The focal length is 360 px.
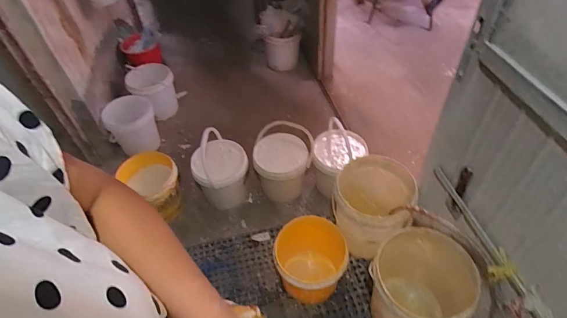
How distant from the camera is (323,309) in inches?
57.41

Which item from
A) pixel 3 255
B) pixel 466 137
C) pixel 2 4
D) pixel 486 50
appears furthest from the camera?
pixel 2 4

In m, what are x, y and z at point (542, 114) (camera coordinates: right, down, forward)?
(0.572, -0.099, 0.787)

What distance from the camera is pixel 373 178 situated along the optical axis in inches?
61.40

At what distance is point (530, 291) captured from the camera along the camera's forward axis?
36.83 inches

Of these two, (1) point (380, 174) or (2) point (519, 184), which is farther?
(1) point (380, 174)

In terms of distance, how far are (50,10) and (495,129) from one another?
6.312 ft

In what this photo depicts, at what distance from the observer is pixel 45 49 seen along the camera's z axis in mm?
1613

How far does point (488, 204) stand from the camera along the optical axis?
1.074 metres

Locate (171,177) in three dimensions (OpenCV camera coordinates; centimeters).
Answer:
(-52.7, 8.9, 167.5)

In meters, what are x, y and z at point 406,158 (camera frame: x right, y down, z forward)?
(0.842, -0.002, 2.436)

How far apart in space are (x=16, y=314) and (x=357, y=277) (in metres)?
1.481

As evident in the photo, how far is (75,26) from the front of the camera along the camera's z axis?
6.186ft

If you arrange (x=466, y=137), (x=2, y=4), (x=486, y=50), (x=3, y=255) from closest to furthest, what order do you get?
(x=3, y=255), (x=486, y=50), (x=466, y=137), (x=2, y=4)

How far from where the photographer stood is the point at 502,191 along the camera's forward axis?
3.318 feet

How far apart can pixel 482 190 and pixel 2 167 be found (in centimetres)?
117.3

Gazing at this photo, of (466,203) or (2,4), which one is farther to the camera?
(2,4)

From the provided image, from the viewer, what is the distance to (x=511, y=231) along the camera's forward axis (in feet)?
3.266

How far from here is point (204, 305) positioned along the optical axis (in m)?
0.344

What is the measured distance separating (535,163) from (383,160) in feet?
2.434

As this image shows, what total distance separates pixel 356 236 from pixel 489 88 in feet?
2.331

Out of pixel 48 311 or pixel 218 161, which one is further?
pixel 218 161

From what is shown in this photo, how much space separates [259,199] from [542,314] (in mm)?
1340
